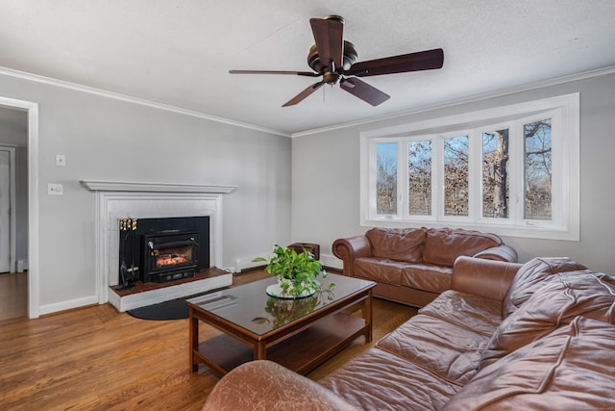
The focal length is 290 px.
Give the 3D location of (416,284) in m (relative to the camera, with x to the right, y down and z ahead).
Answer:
(1.15, 0.83, 3.03)

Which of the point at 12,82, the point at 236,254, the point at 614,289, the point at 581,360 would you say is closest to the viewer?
the point at 581,360

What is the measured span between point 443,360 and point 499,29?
2281 mm

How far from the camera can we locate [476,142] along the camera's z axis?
12.2 ft

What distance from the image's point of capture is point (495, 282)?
214 cm

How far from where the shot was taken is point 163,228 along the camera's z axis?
3703 mm

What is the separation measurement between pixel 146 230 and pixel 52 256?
90 cm

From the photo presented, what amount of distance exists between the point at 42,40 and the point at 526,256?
4999 mm

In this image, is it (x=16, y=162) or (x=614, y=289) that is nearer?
(x=614, y=289)

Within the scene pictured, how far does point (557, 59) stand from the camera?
2572 mm

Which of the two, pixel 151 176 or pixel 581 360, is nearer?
pixel 581 360

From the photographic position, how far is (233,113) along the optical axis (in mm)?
4148

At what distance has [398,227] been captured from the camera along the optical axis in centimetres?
423

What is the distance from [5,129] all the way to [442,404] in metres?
6.18

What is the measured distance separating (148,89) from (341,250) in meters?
2.93

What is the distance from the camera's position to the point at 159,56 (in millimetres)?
2508

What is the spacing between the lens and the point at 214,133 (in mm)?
4352

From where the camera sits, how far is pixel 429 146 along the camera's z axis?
13.5ft

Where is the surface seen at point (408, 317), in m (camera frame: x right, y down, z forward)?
(1.03, 1.14, 2.94)

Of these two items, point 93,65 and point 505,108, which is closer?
point 93,65

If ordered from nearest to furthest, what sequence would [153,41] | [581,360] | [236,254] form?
[581,360], [153,41], [236,254]

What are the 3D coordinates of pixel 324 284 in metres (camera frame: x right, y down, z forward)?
(0.14, 0.67, 2.45)

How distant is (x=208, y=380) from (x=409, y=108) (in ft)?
12.6
